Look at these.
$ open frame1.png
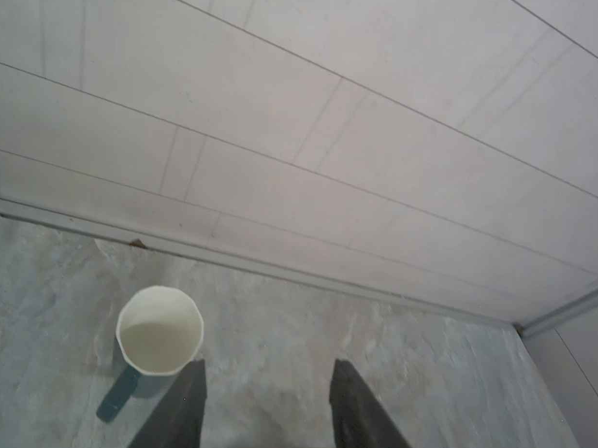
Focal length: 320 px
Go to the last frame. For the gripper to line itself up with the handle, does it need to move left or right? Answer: left
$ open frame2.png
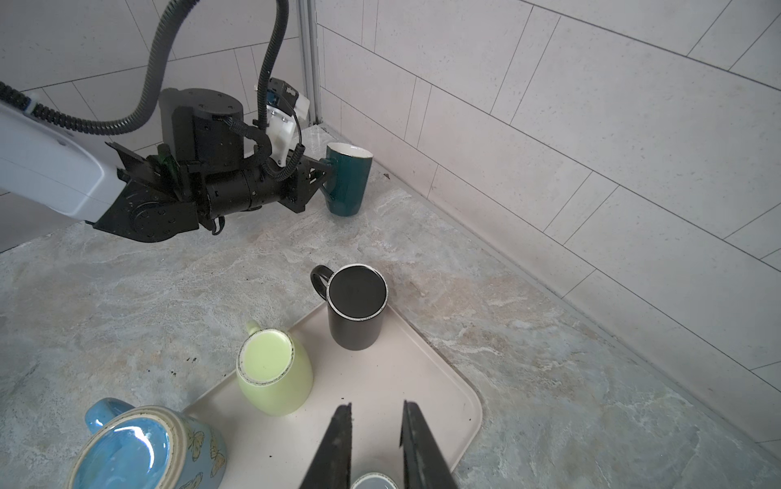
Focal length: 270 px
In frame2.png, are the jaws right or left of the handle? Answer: right
